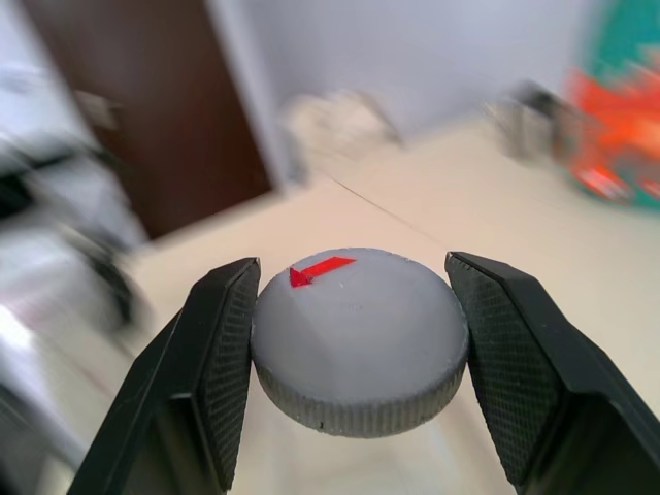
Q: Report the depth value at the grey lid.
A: 3.2 in
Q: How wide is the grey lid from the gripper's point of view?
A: 1.7 in
